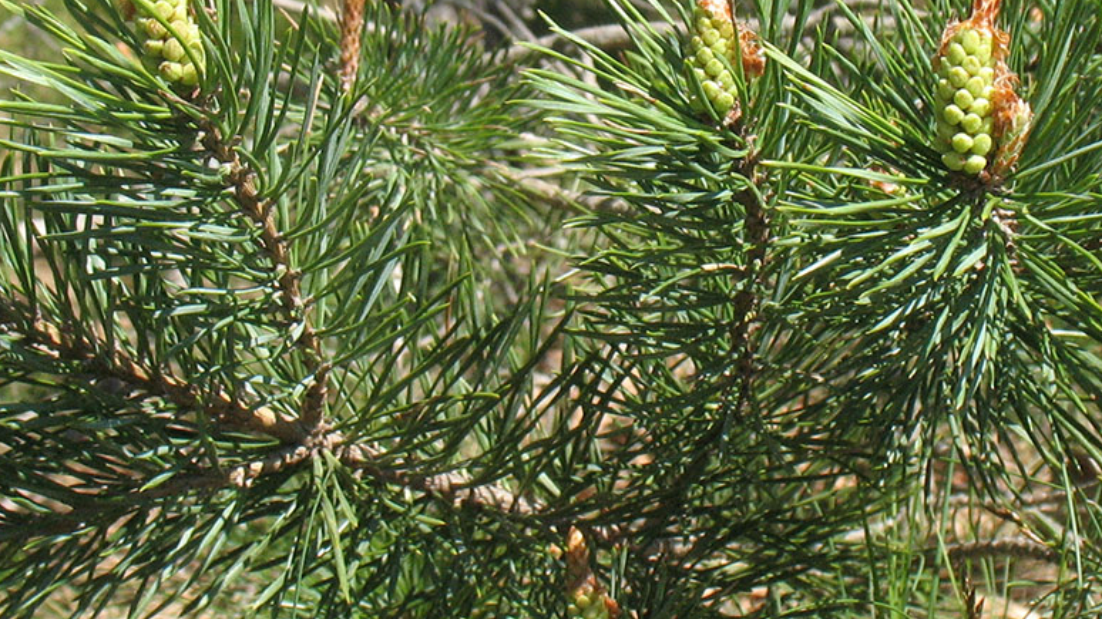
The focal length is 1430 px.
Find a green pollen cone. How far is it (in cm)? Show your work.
Pixel: (964, 100)
Edges: (963, 171), (967, 26)
Size in pixels = √((967 − 963)² + (171 − 26)²) = 145 px
True size ≈ 2.8 cm
Depth = focal length × true size / size in pixels = 1430 × 2.8 / 145 = 27.6 cm
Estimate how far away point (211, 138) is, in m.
0.283
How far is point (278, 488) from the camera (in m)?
0.340
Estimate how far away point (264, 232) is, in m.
0.298
